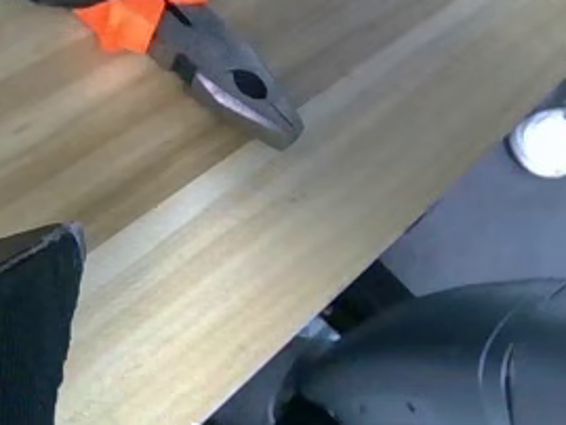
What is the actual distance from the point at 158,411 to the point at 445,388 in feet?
0.709

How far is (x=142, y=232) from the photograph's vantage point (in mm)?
235

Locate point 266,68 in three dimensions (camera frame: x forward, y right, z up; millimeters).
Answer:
(278, -6, 49)

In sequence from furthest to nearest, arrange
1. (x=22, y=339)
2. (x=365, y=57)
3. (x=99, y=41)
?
1. (x=365, y=57)
2. (x=99, y=41)
3. (x=22, y=339)

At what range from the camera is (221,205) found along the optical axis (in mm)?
250

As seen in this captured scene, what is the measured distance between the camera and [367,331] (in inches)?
18.83

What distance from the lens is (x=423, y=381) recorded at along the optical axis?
0.411m

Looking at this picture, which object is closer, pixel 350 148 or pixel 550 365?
pixel 350 148

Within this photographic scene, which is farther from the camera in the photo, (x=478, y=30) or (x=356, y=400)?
(x=356, y=400)

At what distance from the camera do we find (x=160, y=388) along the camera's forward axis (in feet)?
0.715

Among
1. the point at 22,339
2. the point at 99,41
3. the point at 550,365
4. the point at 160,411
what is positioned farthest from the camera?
the point at 550,365

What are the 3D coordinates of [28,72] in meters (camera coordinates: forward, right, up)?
(0.243, -0.075, 0.042)

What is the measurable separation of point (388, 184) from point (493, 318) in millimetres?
138

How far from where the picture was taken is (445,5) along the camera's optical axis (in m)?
0.331

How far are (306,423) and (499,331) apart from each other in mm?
186

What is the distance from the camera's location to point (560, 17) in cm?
35.9

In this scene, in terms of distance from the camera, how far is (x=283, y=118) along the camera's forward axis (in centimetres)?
25.6

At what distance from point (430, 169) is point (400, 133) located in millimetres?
16

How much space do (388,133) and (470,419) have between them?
168 millimetres

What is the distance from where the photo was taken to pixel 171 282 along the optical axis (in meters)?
0.232

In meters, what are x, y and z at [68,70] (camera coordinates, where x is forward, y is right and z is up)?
(0.249, -0.065, 0.043)

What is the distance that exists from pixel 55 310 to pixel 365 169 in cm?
19.0

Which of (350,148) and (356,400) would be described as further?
(356,400)
